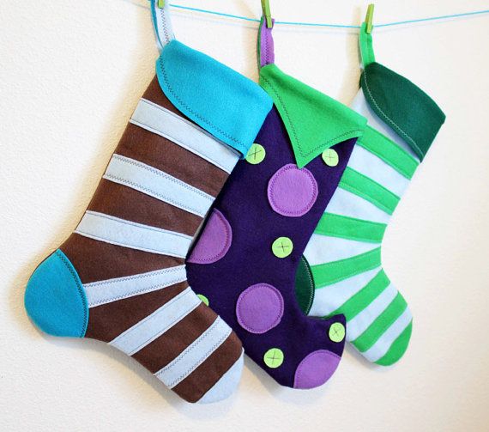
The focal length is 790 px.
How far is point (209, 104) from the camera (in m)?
0.90
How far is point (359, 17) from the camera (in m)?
1.04
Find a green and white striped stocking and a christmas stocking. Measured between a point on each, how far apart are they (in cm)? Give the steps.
Green and white striped stocking: at (369, 215), depth ≈ 102.2 cm
Christmas stocking: at (277, 230), depth ≈ 96.3 cm
Difference across the image ≈ 12.3 cm
Depth difference = 102.2 − 96.3 = 5.9 cm
Total distance = √(difference across the image² + depth difference²) = √(12.3² + 5.9²) = 13.6 cm
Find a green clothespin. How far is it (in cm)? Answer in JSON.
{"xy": [370, 18], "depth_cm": 102.0}
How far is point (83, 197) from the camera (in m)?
0.92
